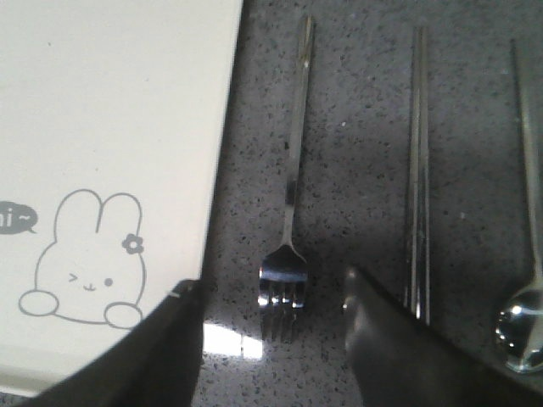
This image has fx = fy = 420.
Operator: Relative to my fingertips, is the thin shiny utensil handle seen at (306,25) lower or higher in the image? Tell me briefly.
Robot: In the image, the thin shiny utensil handle seen at (306,25) appears higher than the fingertips.
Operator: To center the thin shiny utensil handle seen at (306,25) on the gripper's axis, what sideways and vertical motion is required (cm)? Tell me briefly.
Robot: Move 1.8 centimeters right and 7.7 centimeters up.
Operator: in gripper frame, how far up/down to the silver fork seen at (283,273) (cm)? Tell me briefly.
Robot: You'd move 4.4 centimeters down.
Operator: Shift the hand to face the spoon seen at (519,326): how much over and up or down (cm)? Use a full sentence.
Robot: The sideways and vertical offset from the gripper's axis to the spoon seen at (519,326) is 12.3 centimeters right and 6.7 centimeters down.
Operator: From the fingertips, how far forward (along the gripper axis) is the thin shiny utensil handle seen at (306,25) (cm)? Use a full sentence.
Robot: Measured along the approach axis, the fingertips are short of the thin shiny utensil handle seen at (306,25) by 17.0 centimeters.
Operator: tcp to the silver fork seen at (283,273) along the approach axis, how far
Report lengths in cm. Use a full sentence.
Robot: The forward offset of the silver fork seen at (283,273) from the gripper's fingertips along the gripper's axis is 9.0 centimeters.
